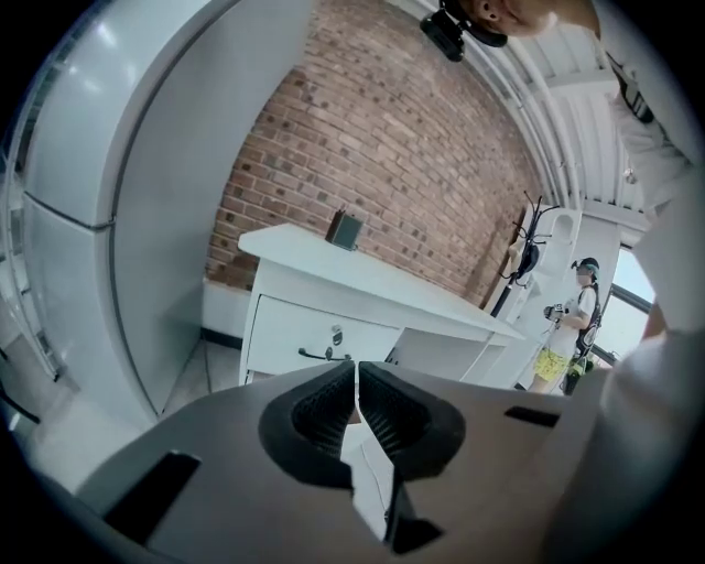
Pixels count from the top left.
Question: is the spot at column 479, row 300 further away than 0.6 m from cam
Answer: yep

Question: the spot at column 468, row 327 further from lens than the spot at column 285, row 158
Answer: nope

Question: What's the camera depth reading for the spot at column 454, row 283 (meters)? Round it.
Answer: It's 1.20 m away.

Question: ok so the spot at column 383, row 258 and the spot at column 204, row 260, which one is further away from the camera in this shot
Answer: My answer is the spot at column 383, row 258.

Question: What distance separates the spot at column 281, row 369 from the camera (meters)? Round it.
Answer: It's about 0.32 m away.

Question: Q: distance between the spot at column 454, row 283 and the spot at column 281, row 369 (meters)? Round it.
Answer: Best guess: 1.30 m.

